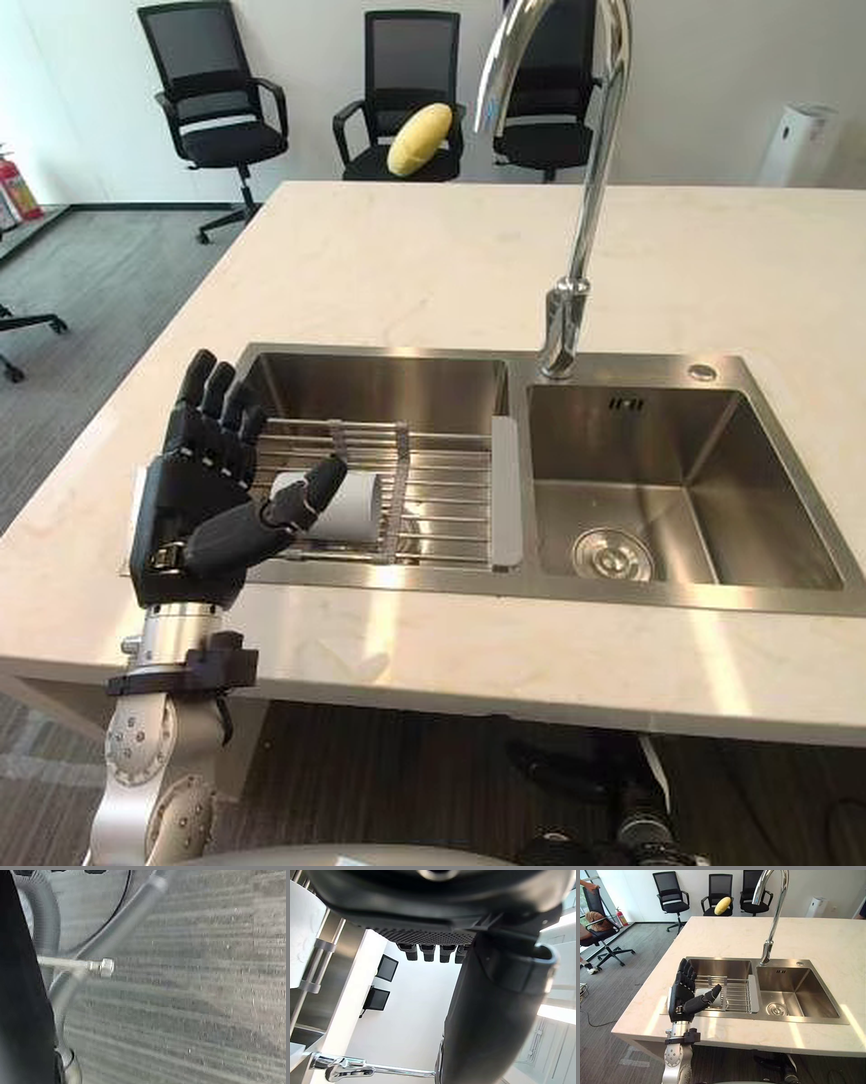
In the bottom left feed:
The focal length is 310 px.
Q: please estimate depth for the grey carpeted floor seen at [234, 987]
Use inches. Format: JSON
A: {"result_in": 27.0}
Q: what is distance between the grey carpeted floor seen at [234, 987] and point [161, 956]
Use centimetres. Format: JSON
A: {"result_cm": 17.0}
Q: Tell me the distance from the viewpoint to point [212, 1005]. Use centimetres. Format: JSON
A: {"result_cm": 71.8}
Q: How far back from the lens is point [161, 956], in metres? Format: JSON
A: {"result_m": 0.766}
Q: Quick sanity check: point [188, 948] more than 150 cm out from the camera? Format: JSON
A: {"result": false}
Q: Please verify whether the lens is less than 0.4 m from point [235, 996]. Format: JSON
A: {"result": false}
